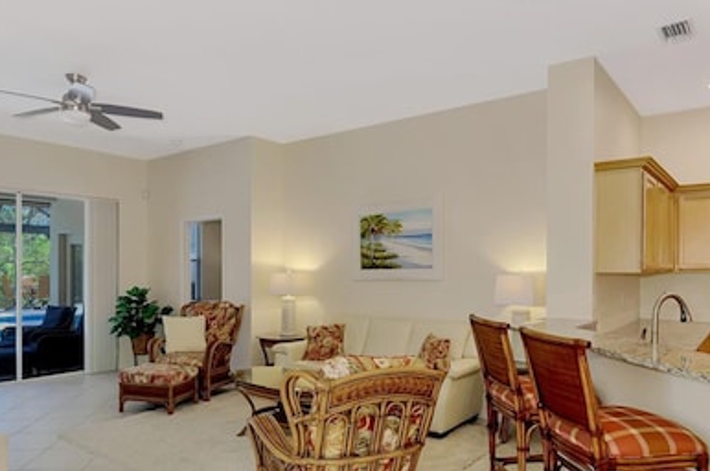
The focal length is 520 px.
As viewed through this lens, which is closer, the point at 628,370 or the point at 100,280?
the point at 628,370

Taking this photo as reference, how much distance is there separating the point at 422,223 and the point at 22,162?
500cm

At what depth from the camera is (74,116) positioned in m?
4.20

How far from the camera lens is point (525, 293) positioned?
444cm

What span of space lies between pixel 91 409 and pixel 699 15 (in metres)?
6.15

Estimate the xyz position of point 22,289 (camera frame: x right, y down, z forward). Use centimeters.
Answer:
(-425, 71, 647)

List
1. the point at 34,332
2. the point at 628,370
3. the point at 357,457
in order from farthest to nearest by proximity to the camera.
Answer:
the point at 34,332 > the point at 628,370 > the point at 357,457

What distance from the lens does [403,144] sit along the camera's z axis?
5816 millimetres

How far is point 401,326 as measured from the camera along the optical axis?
17.7 feet

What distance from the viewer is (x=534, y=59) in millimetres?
4149

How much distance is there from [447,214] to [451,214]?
1.9 inches

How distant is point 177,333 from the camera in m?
5.94

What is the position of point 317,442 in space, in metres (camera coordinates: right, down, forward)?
(-0.16, 0.89, 2.15)

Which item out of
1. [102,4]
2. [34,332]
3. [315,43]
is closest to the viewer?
[102,4]

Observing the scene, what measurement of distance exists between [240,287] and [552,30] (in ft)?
14.8

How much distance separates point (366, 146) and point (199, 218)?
8.47 feet

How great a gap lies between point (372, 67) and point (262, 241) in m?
2.96

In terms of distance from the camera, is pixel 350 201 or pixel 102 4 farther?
pixel 350 201

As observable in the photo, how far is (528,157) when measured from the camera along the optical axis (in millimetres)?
4913

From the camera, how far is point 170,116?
5683mm

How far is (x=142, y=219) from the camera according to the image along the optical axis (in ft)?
25.1

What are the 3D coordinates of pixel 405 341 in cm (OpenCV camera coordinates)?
(52, 111, 530)

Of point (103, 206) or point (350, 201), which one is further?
point (103, 206)
